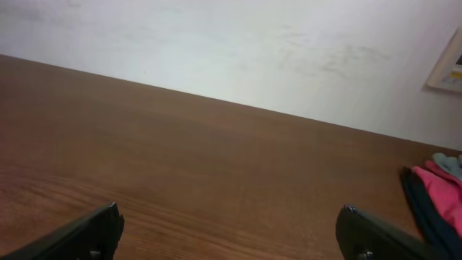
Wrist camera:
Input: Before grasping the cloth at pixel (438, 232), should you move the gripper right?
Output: Yes
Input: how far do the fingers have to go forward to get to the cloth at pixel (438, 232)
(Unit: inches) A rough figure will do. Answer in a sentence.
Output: The along-axis distance from the fingertips to the cloth at pixel (438, 232) works out to 6 in.
